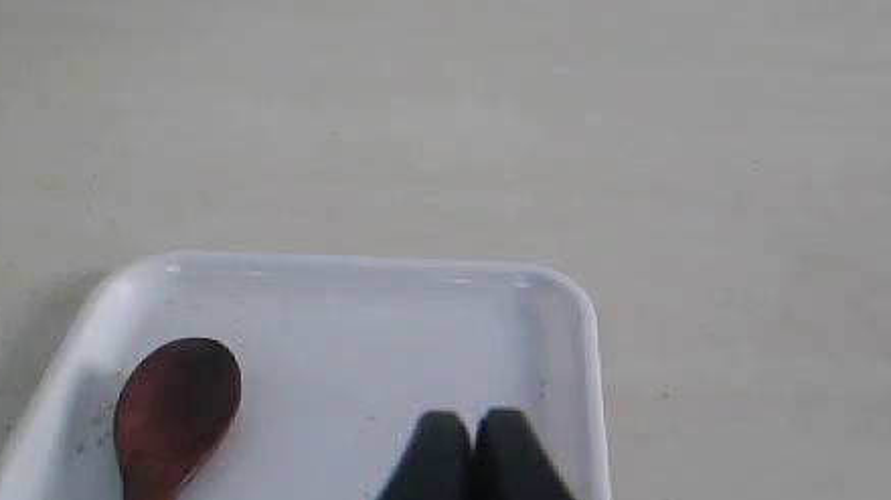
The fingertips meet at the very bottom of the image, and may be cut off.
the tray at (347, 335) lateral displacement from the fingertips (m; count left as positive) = 0.05
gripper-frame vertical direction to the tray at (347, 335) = down
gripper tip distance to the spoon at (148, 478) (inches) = 9
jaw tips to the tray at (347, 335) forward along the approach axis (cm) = 24
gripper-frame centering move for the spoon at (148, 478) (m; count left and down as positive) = 0.10, 0.12
